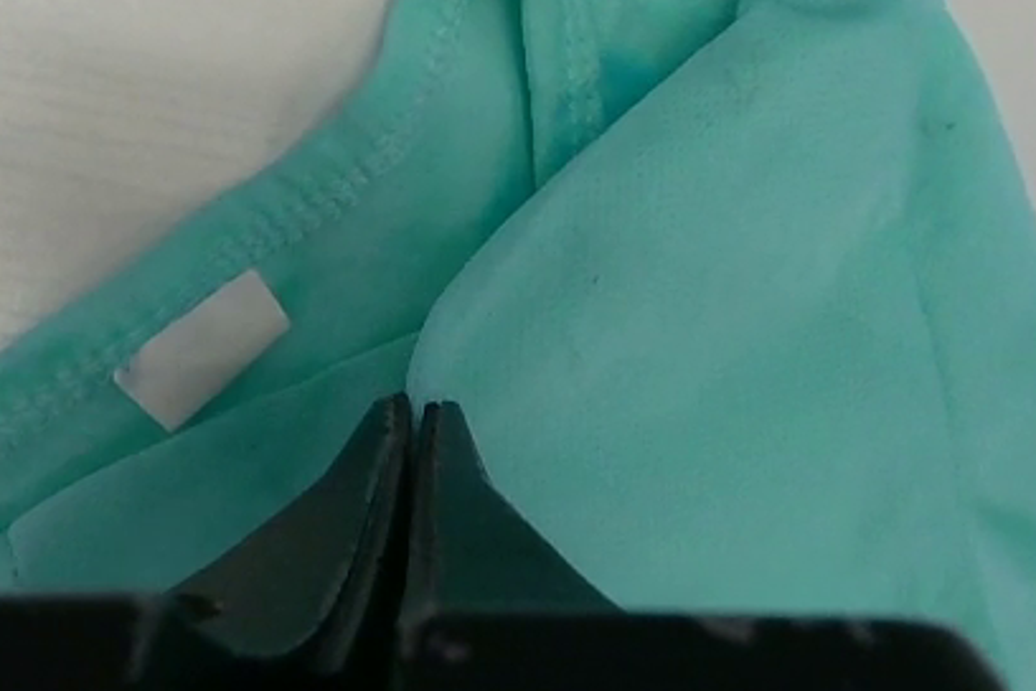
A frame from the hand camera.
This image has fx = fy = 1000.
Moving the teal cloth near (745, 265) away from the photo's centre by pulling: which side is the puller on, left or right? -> right
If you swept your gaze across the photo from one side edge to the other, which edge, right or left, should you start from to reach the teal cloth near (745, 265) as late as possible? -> left
